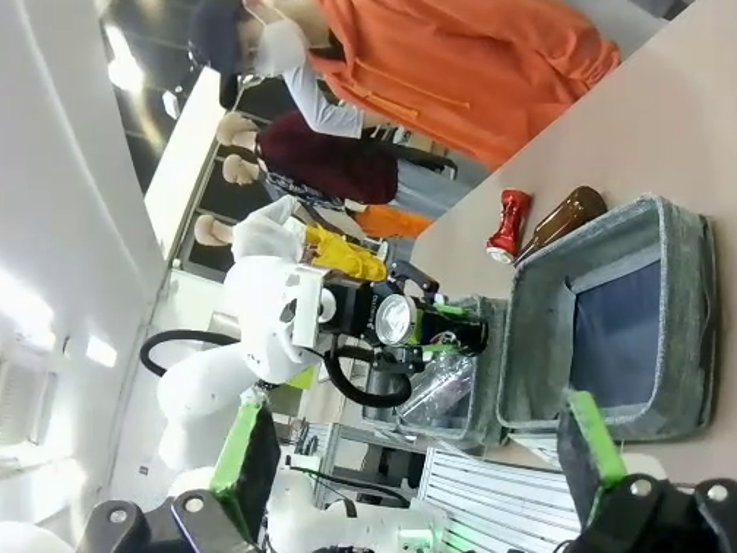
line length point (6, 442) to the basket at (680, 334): 3.59 m
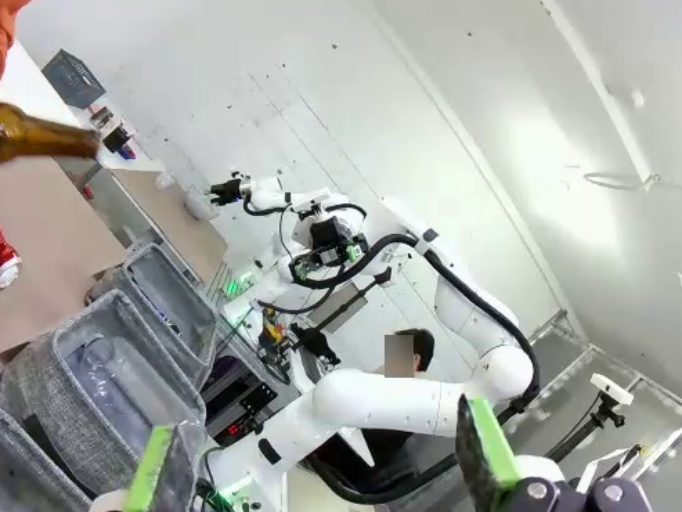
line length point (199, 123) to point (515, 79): 2.04 m
